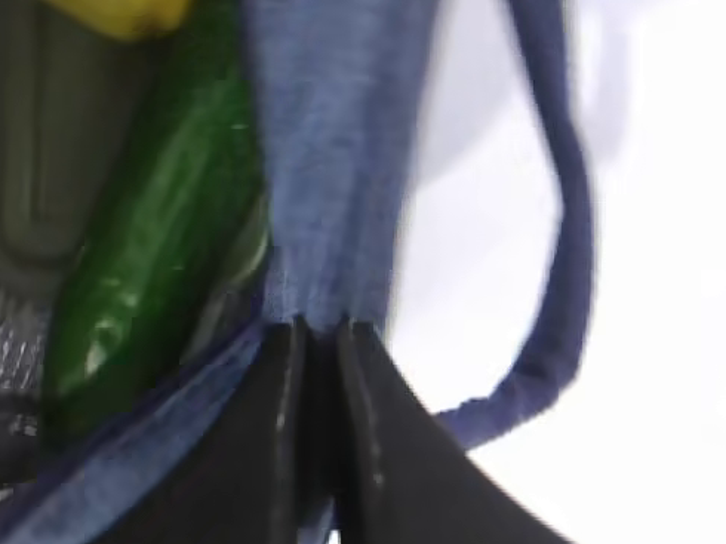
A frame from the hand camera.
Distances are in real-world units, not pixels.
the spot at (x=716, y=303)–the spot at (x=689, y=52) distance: 93 millimetres
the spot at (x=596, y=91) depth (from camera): 280 millimetres
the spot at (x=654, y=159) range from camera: 277 millimetres
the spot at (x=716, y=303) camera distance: 272 millimetres
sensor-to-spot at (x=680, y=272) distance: 274 millimetres
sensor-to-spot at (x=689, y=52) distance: 276 millimetres
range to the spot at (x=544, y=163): 280 millimetres
